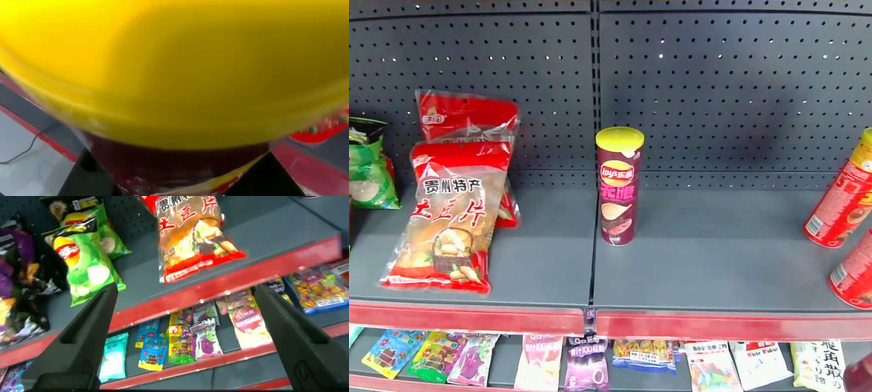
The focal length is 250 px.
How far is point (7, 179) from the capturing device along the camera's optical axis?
1132mm

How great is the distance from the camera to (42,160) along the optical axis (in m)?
1.176

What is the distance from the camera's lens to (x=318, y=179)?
29.2 centimetres

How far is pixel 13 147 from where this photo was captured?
1199 millimetres

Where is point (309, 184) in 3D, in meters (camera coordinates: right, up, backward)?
(0.154, -0.100, -0.300)

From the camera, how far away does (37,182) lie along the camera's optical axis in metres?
1.131

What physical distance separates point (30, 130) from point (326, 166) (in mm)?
1267

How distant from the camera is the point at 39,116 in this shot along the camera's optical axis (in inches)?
46.61

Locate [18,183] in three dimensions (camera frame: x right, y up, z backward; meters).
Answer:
(-0.759, -0.418, -1.126)

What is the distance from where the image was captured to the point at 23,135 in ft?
4.023

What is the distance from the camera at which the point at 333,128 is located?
0.260m

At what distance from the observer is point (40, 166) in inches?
45.81

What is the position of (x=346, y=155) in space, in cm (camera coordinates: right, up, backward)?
(18.5, -6.3, -28.8)
